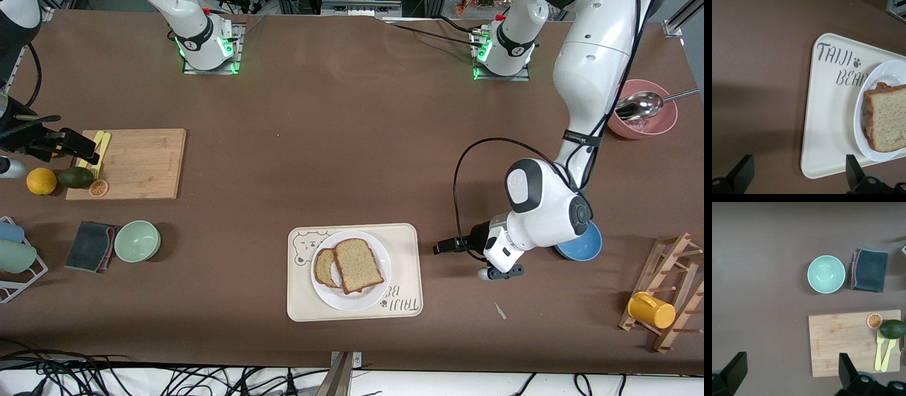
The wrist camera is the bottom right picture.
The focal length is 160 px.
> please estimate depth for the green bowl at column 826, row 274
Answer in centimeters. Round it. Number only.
54
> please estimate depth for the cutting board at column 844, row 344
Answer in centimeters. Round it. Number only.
57
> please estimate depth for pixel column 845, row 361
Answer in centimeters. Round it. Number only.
13
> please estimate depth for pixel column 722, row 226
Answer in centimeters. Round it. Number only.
52
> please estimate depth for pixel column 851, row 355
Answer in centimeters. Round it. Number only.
58
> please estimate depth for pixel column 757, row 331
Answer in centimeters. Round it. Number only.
57
